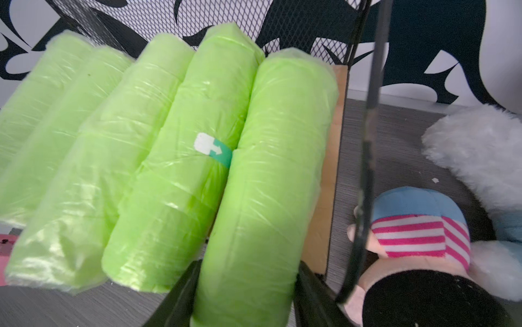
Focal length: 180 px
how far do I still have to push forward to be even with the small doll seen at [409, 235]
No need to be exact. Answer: For the fingertips to be even with the small doll seen at [409, 235], the arm must advance 7 cm.
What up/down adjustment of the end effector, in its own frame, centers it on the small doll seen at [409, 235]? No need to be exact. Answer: For the arm to point straight at the small doll seen at [409, 235], its up/down shift in the gripper frame is 5 cm down.
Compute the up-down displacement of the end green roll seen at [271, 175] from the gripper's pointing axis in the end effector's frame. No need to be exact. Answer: In the tool frame, the up-or-down offset from the tool line to the end green roll seen at [271, 175] is 5 cm up.
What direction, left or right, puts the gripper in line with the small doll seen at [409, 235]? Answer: The small doll seen at [409, 235] lies to the gripper's right.
